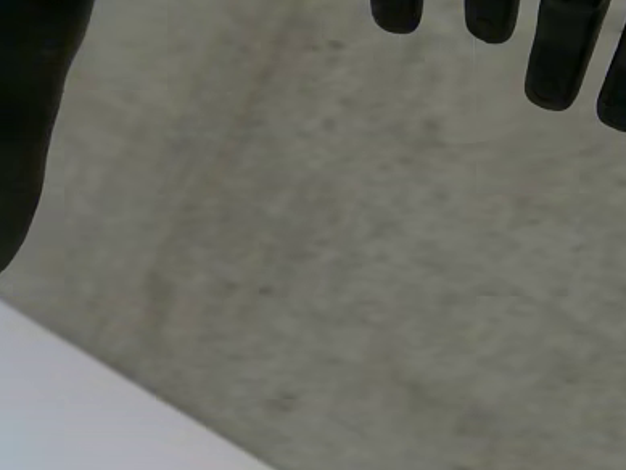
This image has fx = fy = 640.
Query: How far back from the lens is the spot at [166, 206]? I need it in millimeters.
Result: approximately 700 mm
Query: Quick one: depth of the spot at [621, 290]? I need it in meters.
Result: approximately 0.602 m
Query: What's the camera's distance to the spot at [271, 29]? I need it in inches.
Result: approximately 26.3 in
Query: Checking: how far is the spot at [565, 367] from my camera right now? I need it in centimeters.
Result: approximately 61.6 cm
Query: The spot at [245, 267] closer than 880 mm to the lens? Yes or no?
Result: yes
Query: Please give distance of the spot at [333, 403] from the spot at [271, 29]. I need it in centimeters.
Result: approximately 39.5 cm
